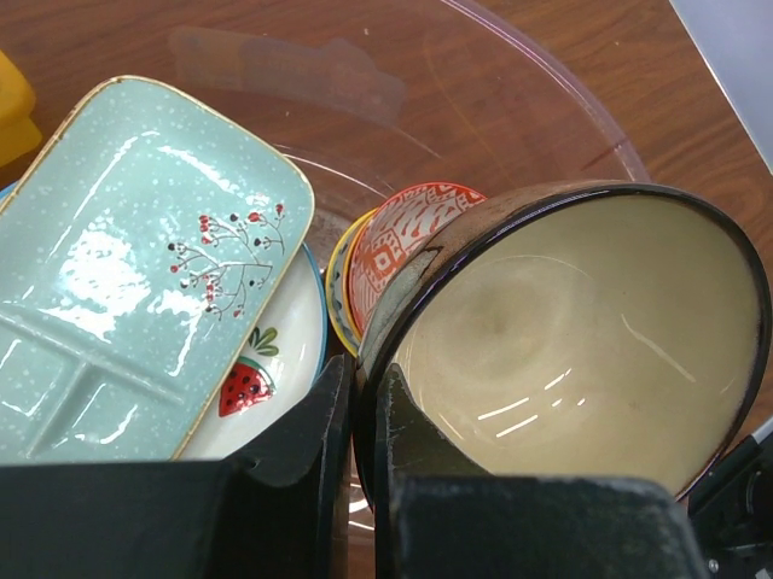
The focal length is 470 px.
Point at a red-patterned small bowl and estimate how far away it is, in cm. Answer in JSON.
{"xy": [419, 210], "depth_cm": 29.3}
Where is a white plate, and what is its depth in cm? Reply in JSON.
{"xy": [296, 313], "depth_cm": 29.0}
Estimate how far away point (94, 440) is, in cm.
24.8
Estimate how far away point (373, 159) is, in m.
0.379
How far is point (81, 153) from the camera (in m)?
0.245
